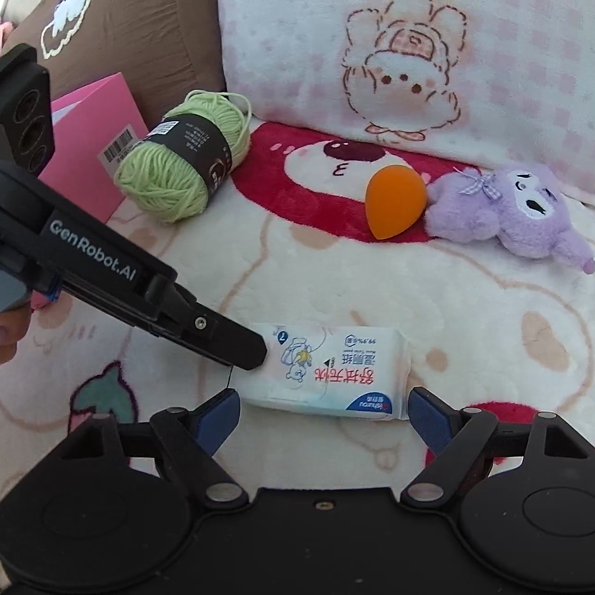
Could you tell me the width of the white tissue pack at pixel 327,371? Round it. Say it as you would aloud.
four centimetres
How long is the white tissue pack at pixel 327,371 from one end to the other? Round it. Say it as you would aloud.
six centimetres
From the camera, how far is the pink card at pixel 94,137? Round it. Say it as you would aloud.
twenty-two centimetres
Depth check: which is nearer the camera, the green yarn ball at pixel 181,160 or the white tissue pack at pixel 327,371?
the white tissue pack
